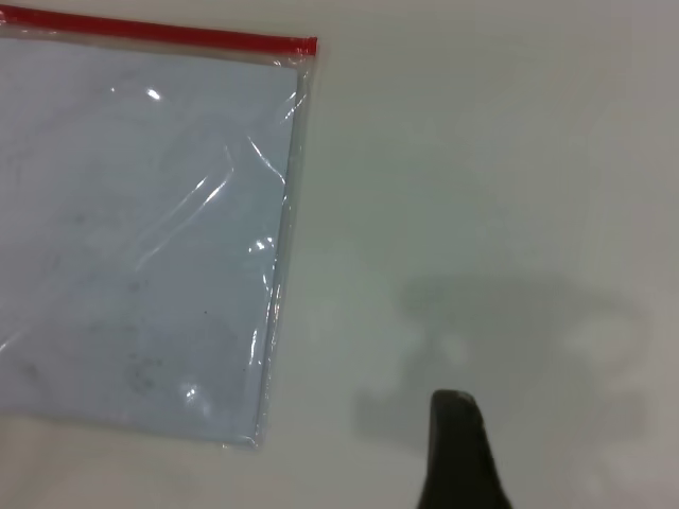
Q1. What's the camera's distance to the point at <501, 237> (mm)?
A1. Approx. 371 millimetres.

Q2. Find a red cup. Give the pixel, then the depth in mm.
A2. Not in view.

